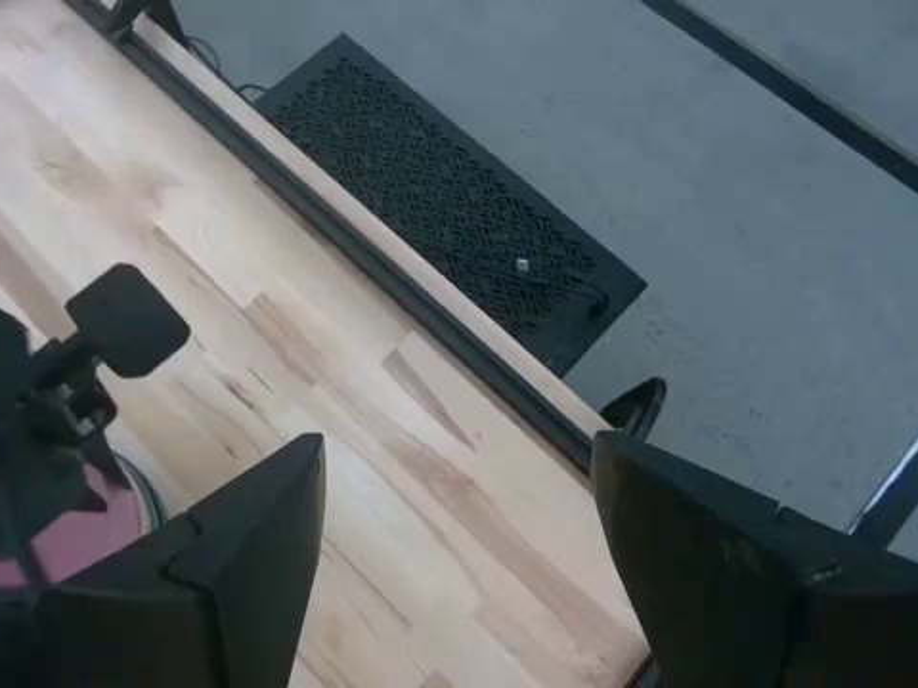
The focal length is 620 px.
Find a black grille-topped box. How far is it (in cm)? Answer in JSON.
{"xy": [523, 260], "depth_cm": 84.9}
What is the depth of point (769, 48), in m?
1.740
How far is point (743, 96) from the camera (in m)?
1.686
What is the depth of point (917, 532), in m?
1.345
